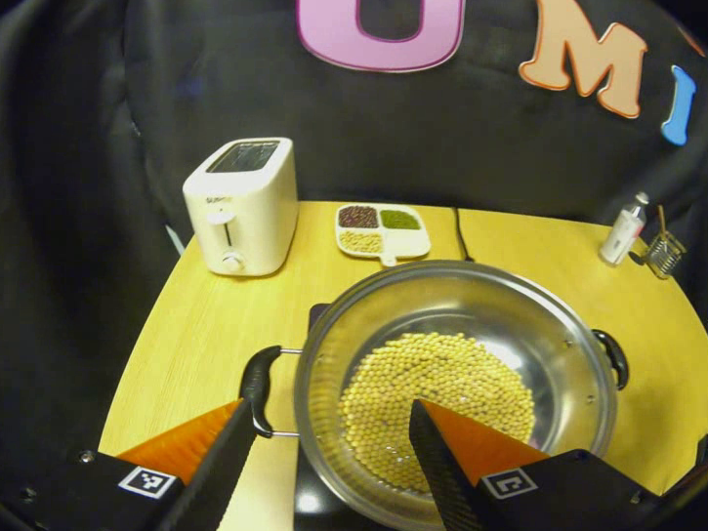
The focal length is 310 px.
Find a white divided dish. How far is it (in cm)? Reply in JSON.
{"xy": [384, 232], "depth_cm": 51.2}
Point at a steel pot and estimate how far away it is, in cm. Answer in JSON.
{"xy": [454, 386], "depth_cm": 25.7}
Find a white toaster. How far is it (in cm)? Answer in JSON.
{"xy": [242, 205], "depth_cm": 35.7}
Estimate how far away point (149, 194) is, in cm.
59.0
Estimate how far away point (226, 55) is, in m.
0.391
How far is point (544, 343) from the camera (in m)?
0.254
